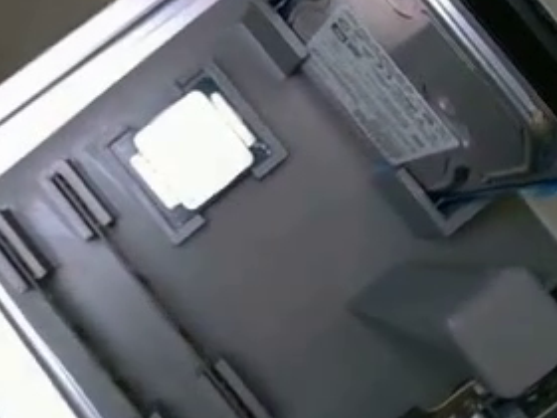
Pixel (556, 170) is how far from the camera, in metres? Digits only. 0.238
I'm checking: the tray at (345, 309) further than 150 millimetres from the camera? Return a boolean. True
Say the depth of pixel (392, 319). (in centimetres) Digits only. 29.5
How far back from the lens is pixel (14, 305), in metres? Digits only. 0.354
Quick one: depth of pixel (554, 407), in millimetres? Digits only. 281
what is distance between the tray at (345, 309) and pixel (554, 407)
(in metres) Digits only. 0.103
